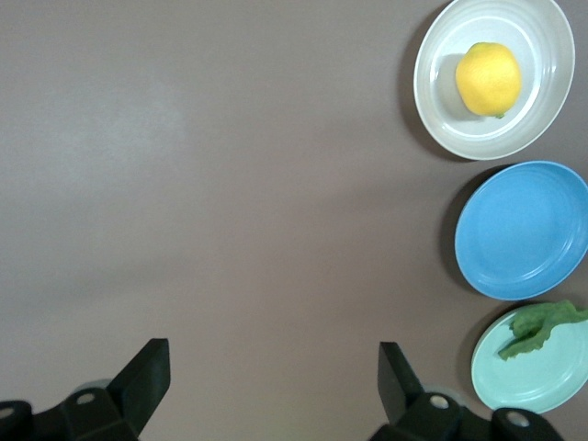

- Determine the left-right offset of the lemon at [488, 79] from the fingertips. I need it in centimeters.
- 21.9 centimeters right
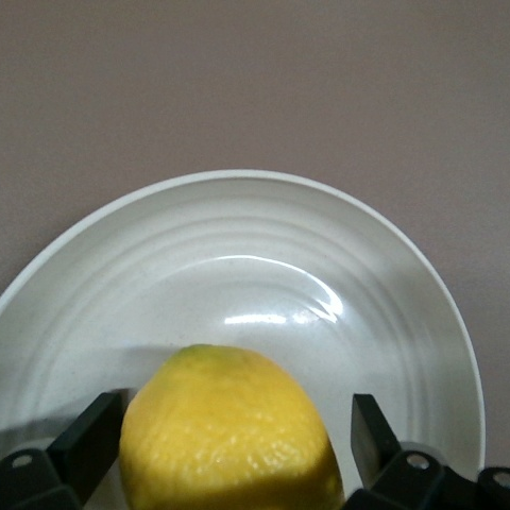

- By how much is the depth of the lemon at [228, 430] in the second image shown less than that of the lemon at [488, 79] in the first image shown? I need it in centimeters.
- 28.2 centimeters
